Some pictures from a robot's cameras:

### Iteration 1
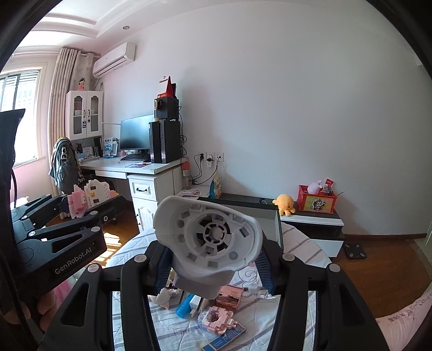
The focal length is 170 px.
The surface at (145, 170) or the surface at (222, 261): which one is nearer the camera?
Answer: The surface at (222, 261)
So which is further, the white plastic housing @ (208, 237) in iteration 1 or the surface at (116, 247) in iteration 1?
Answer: The surface at (116, 247) in iteration 1
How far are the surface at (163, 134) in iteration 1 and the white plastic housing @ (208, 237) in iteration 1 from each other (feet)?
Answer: 4.5 ft

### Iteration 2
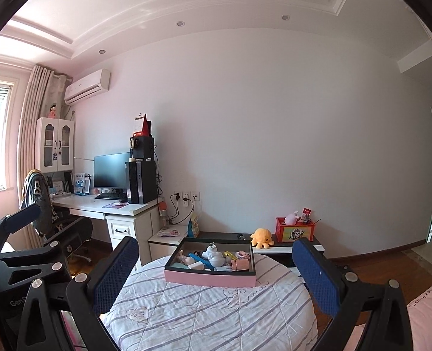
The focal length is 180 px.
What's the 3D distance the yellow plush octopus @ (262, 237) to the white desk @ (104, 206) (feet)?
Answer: 4.5 ft
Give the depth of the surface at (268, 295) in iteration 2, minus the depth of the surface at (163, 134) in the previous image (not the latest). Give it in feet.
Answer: -2.9 ft
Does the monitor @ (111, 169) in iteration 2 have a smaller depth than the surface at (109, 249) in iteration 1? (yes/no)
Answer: No
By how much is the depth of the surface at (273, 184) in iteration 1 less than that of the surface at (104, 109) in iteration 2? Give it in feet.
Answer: 1.4 ft
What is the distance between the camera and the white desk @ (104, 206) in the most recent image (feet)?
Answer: 4.5 ft
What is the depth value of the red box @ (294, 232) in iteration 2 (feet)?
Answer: 4.6 ft
